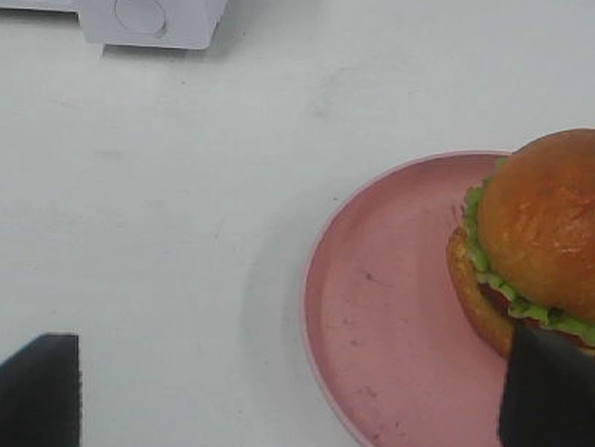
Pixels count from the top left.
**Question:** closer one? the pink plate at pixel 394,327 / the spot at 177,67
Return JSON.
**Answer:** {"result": "pink plate at pixel 394,327"}

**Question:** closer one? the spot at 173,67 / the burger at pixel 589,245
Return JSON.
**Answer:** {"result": "burger at pixel 589,245"}

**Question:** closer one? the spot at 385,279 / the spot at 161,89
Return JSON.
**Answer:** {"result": "spot at 385,279"}

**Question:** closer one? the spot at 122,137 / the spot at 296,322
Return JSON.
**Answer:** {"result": "spot at 296,322"}

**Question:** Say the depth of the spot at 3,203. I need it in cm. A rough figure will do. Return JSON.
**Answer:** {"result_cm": 46}

